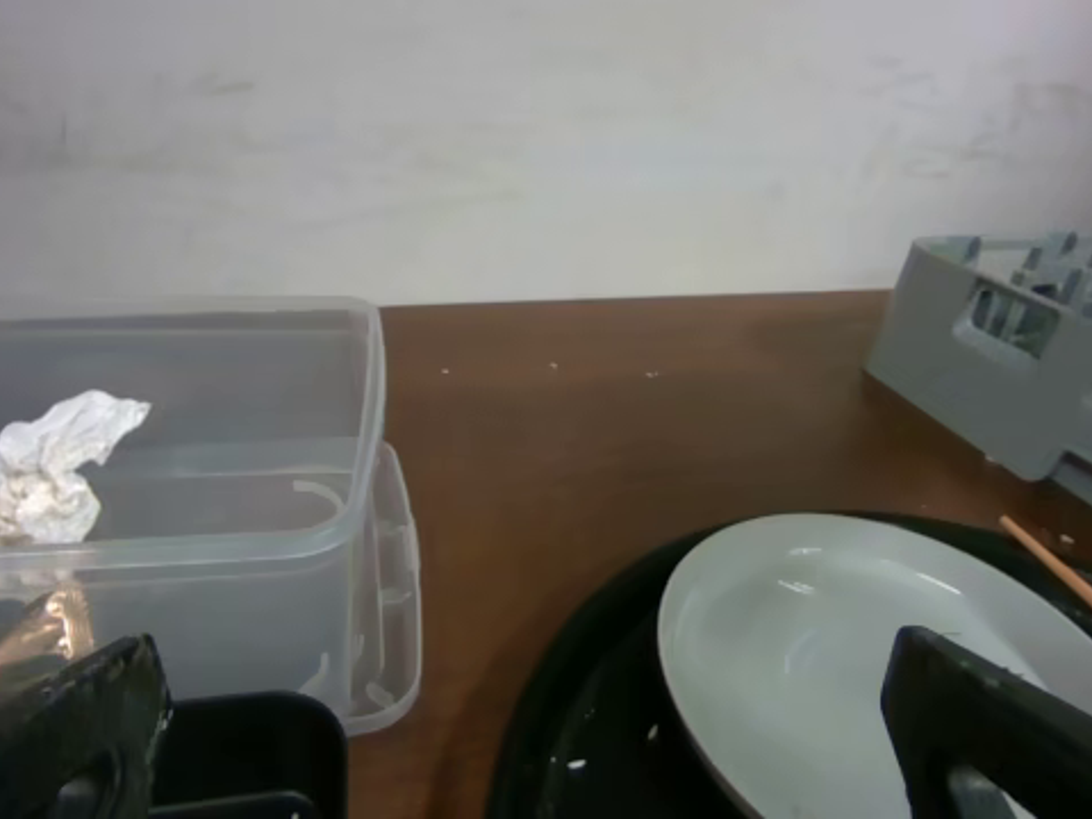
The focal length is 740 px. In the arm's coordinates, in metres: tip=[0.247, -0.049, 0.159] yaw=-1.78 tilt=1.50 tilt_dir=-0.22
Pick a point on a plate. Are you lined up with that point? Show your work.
Plate: at (826, 638)
Spot straight below the gripper: below the image
Gap right in the image ≈ 0.143 m
Gap up in the image ≈ 0.166 m
Image right, in the arm's axes = (cos(yaw), sin(yaw)) = (cos(-1.78), sin(-1.78)) = (-0.208, -0.978)
Image up, in the arm's axes = (-sin(yaw), cos(yaw)) = (0.978, -0.208)
Move = gap right * image right + gap up * image up = 0.143 * (-0.208, -0.978) + 0.166 * (0.978, -0.208) = (0.133, -0.174) m
Target = tip + move = (0.247, -0.049) + (0.133, -0.174) = (0.380, -0.223) m
Length of the move = sqrt(0.133^2 + (-0.174)^2) = 0.219 m
Lined up (within 0.02 m)? 0.219 >= 0.02, so no
